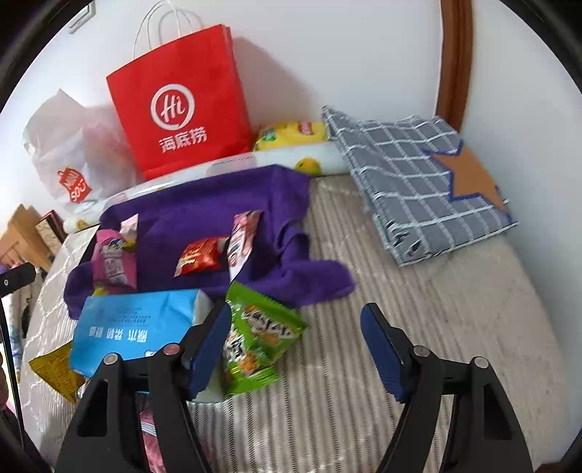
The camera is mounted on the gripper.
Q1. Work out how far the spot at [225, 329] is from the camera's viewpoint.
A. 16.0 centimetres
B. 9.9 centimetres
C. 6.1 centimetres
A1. B.

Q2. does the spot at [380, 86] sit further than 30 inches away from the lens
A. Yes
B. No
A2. B.

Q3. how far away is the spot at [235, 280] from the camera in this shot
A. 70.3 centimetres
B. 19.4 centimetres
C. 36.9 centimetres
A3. B.

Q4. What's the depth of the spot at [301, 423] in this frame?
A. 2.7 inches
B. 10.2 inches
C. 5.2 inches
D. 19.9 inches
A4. C.

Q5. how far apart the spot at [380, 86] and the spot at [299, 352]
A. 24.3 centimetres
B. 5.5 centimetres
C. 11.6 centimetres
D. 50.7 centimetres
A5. D.

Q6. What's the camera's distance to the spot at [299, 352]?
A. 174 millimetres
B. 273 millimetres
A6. A.

